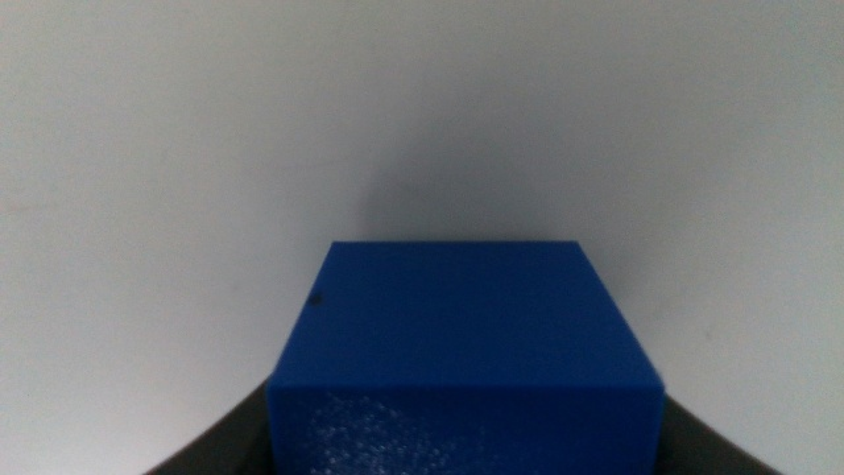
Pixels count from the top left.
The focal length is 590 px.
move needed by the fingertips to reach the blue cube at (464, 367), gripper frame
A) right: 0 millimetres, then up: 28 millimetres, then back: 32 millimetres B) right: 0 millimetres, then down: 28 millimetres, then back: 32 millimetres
A
